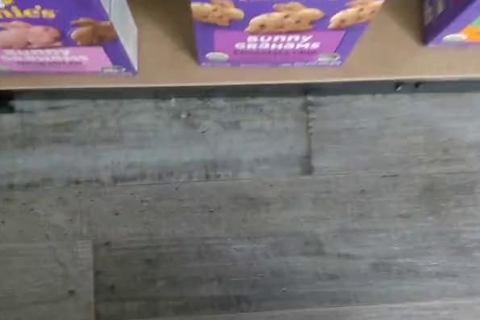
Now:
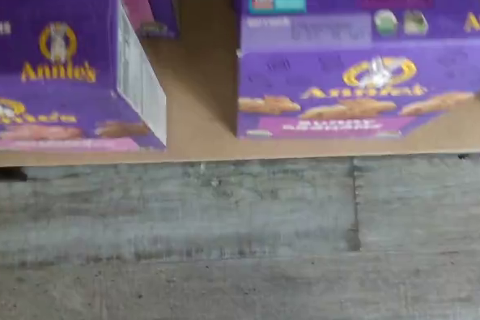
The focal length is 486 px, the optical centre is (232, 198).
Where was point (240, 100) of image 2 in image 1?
[192, 4]
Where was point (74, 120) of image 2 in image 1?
[53, 15]
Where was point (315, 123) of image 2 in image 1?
[261, 39]
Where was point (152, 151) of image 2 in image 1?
[124, 75]
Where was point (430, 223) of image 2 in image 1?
[373, 150]
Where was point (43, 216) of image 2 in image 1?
[29, 144]
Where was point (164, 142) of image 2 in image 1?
[135, 67]
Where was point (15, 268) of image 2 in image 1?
[4, 189]
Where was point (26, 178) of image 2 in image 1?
[13, 111]
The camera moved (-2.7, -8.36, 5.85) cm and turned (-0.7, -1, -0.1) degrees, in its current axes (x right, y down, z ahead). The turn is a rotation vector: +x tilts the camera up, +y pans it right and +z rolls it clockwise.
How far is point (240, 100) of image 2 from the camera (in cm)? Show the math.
Same point in image 1: (192, 4)
Lens distortion: small
With the camera's turn undone = (192, 4) rotated by (0.7, 1, 0.1) degrees = (201, -3)
Disparity in y = -3 − 100 = -103 px
Pixels from centre = -3 − 198 = -201 px
Depth = (focal length × move down − pixels from centre × move ahead) / disparity = (486 × (-8.36) − (-201) × 5.85) / (-103) = (-4062.96 − (-1175.85)) / (-103) = -2887.11 / (-103) = 28.0 cm
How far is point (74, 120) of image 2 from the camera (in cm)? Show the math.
Same point in image 1: (53, 15)
Lens distortion: small
With the camera's turn undone = (53, 15) rotated by (0.7, 1, 0.1) degrees = (62, 9)
Disparity in y = 9 − 120 = -111 px
Pixels from centre = 9 − 198 = -189 px
Depth = (focal length × move down − pixels from centre × move ahead) / disparity = (486 × (-8.36) − (-189) × 5.85) / (-111) = (-4062.96 − (-1105.65)) / (-111) = -2957.31 / (-111) = 26.6 cm
